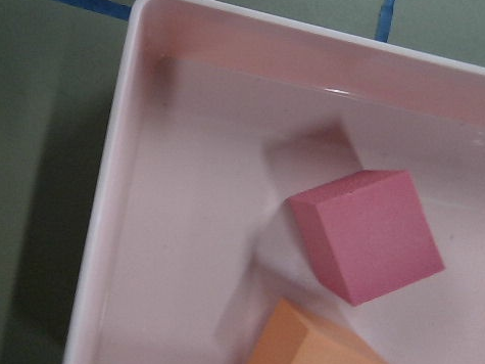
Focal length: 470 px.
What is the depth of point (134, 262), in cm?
32.2
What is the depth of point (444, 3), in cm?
35.6
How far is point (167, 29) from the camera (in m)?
0.275
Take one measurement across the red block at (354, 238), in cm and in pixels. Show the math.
True span ~ 8.0 cm
Endpoints: (308, 256), (422, 214)
Span in the image = sqrt((422 - 308)**2 + (256 - 214)**2) = 121 px
